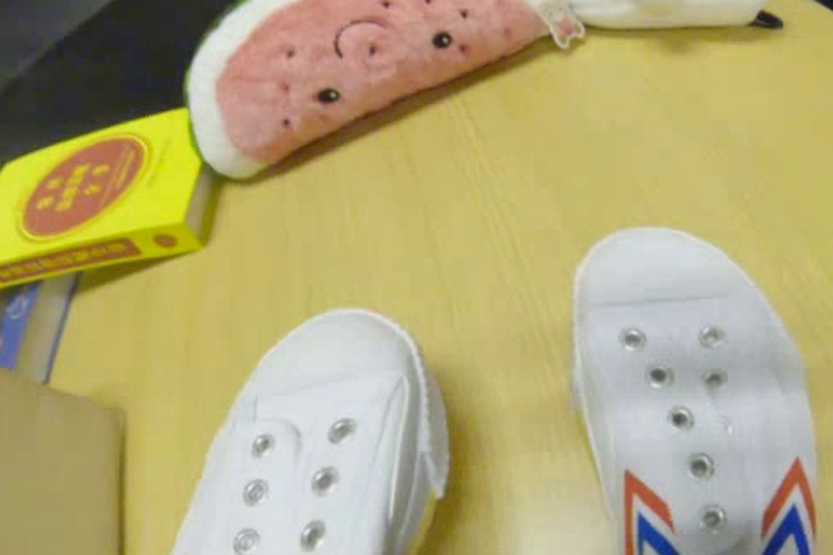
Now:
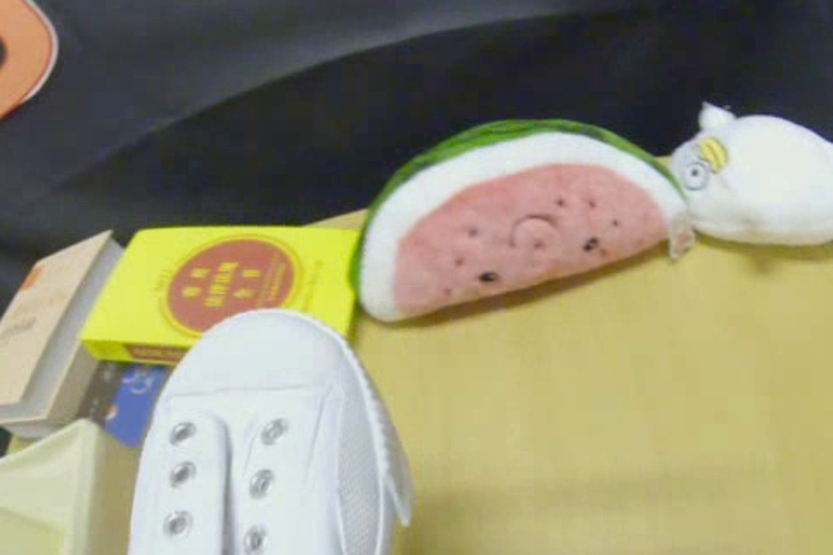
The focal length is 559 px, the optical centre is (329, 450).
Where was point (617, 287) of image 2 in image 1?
[502, 90]
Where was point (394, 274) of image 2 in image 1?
[223, 118]
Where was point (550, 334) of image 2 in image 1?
[425, 150]
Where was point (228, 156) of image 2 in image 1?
[89, 75]
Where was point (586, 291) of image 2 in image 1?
[464, 99]
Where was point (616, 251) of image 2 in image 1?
[480, 46]
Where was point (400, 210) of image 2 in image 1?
[211, 53]
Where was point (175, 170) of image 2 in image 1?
[43, 102]
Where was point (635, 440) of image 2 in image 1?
[543, 241]
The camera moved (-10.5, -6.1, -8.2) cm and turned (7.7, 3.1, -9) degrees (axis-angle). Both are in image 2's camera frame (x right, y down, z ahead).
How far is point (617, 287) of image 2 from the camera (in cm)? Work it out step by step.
Match in image 1: (502, 90)
Lens distortion: too large to triangulate
Depth by eye ~ 41.8 cm
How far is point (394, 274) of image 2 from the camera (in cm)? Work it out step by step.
Match in image 1: (223, 118)
Lens distortion: too large to triangulate
Depth by eye ~ 43.0 cm
